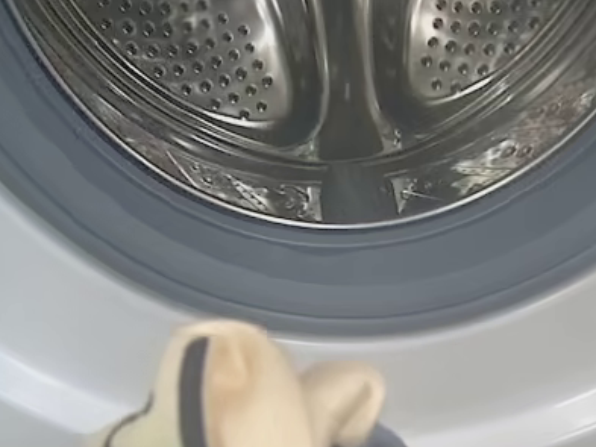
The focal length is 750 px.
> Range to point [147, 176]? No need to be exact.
32cm
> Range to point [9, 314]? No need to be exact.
31cm
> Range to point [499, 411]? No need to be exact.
35cm
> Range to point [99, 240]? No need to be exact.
29cm
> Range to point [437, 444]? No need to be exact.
35cm
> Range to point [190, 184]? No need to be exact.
33cm
